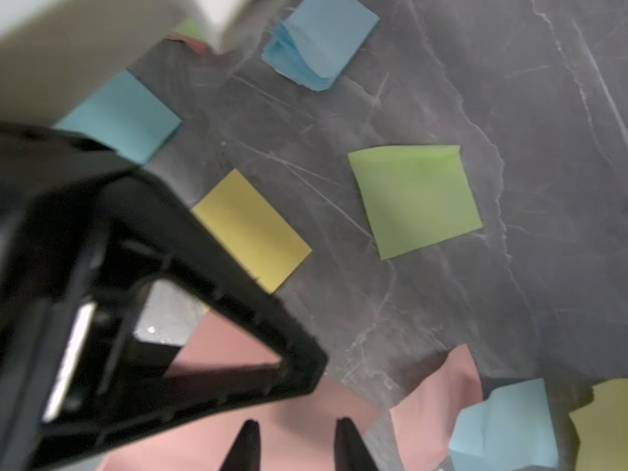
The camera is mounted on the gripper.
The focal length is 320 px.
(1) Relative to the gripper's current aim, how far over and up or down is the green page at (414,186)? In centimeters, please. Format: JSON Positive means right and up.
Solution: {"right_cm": 8, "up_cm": 3}
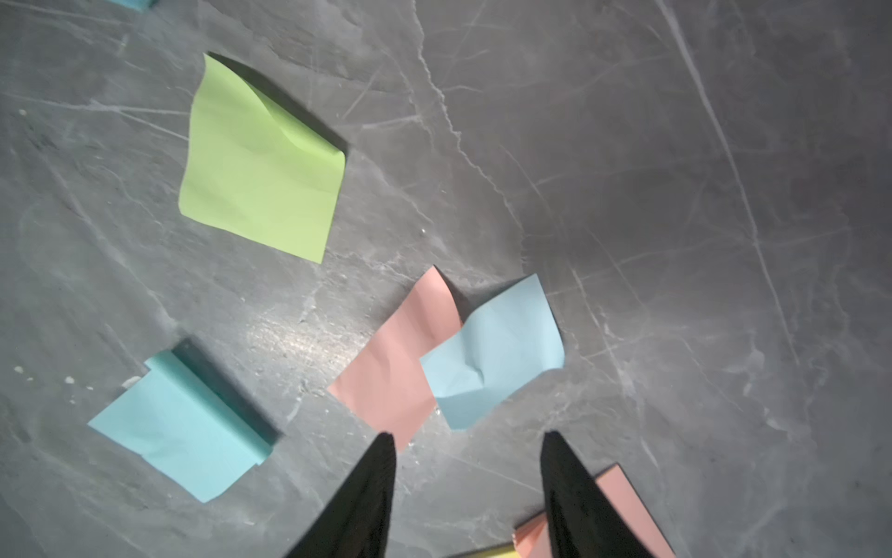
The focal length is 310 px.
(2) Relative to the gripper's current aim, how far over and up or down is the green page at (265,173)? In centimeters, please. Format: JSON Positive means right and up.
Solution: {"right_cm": -10, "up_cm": 6}
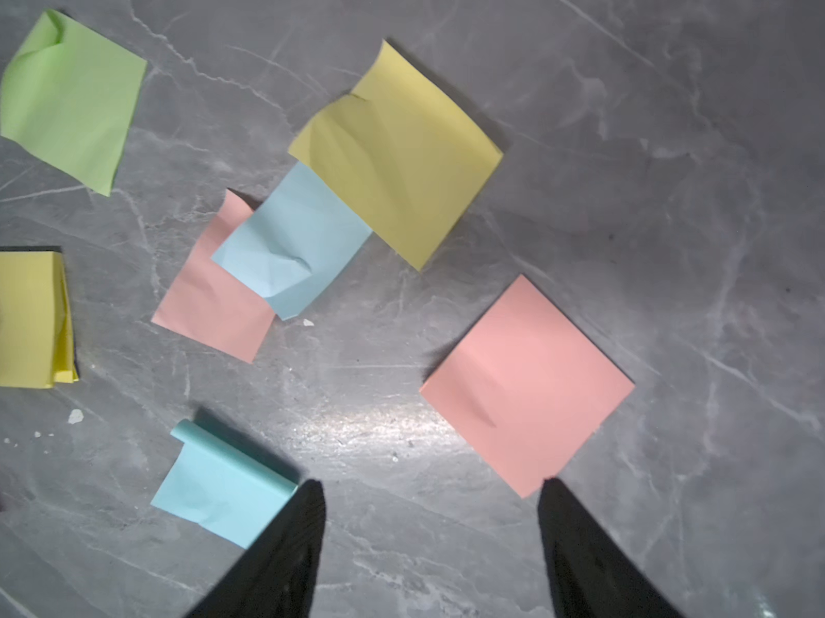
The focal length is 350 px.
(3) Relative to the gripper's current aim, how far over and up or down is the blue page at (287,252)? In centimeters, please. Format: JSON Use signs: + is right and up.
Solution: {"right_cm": -7, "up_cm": 3}
